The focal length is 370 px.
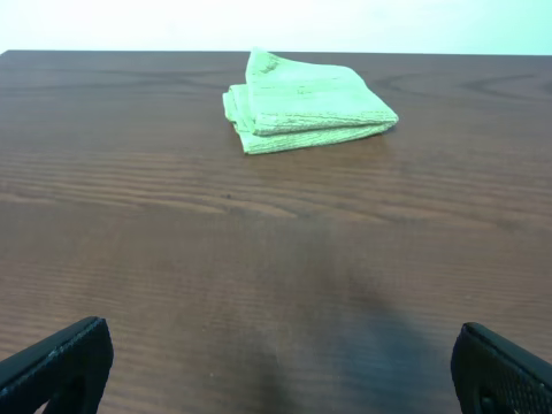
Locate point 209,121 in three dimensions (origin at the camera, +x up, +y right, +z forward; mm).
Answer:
(98, -76, 427)

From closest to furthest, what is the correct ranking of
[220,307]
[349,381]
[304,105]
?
[349,381] → [220,307] → [304,105]

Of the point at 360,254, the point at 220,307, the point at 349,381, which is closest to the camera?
the point at 349,381

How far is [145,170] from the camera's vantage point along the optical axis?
366 mm

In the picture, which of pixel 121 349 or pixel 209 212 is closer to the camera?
pixel 121 349

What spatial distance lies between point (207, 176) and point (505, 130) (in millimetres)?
316

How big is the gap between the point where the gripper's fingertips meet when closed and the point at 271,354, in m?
0.145

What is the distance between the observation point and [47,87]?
50.9cm

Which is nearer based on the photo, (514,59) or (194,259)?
(194,259)

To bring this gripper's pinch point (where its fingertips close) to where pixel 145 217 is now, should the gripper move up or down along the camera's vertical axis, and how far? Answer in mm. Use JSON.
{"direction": "up", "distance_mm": 25}

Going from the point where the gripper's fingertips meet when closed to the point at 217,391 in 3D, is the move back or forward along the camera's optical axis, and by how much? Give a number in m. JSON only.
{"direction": "forward", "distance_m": 0.119}

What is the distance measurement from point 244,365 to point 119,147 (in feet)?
0.909

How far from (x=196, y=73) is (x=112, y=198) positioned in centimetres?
26.2

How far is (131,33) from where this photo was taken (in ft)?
1.963

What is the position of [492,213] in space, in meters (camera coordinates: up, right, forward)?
(-0.005, 0.179, 0.306)

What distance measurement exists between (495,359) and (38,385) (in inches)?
3.57

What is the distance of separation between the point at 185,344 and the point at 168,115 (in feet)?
0.958

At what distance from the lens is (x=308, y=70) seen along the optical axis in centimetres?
42.5

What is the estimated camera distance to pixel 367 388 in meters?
0.212

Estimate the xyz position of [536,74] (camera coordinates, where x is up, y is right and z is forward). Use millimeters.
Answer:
(175, 343, 484)

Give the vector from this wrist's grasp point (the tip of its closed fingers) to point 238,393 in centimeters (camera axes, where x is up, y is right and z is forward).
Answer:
(-7.3, -2.1, 11.7)

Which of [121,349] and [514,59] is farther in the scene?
[514,59]

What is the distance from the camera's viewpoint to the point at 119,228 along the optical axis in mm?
311

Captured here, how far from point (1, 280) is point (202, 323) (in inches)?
6.36

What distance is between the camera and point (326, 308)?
250 millimetres

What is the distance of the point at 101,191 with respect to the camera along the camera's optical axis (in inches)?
13.63

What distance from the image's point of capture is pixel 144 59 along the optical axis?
56.6 cm
